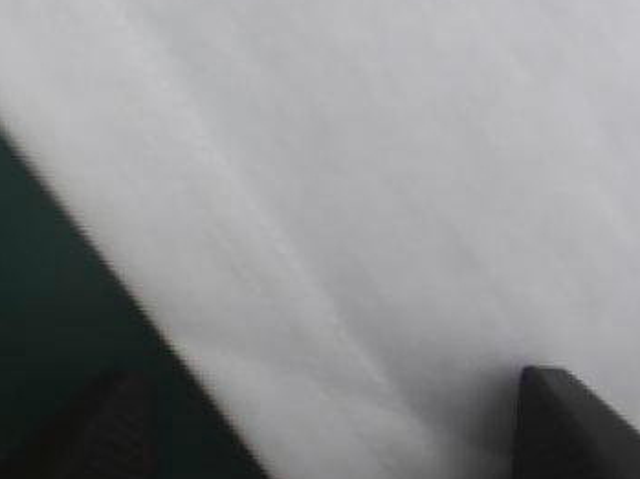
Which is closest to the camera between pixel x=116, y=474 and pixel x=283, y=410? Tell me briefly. Closer: pixel x=116, y=474
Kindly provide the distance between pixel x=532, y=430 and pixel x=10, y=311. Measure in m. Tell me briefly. roughly 0.072 metres
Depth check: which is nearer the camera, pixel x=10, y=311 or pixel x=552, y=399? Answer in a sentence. I'd say pixel x=552, y=399.
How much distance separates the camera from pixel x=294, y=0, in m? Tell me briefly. Close to 0.118 metres.
